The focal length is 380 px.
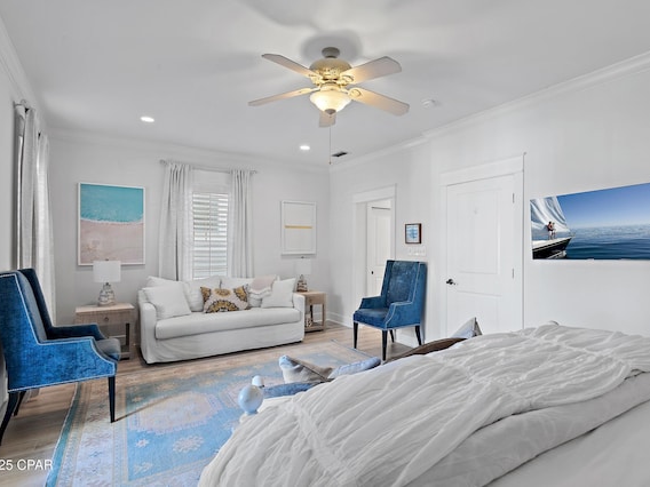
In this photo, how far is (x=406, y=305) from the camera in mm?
4477

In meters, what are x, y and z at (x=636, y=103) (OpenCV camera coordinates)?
(2.33, -1.05, 2.75)

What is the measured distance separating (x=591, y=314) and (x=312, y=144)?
12.2ft

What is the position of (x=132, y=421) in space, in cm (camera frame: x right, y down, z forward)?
(-143, 133, 287)

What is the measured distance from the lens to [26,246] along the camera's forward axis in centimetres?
323

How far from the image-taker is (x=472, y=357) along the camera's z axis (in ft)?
4.83

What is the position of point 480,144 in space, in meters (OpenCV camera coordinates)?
(1.64, -1.05, 3.95)

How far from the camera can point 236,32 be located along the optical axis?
250 cm

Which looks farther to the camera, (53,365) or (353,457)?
(53,365)

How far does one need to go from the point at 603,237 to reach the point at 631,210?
0.26 metres

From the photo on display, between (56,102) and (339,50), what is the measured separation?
2925 millimetres

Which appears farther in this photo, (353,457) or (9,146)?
(9,146)

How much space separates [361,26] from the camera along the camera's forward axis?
2394 mm

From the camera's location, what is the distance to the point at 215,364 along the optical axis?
422 cm

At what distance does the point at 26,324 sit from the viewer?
104 inches

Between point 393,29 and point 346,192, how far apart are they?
385cm

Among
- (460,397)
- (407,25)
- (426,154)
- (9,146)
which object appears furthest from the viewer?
(426,154)

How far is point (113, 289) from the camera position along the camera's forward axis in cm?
496

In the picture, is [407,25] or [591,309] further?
[591,309]

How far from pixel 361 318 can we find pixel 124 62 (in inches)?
137

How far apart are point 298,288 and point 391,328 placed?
209cm

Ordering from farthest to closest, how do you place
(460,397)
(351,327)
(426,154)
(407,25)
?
(351,327) > (426,154) > (407,25) > (460,397)

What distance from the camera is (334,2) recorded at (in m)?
2.18
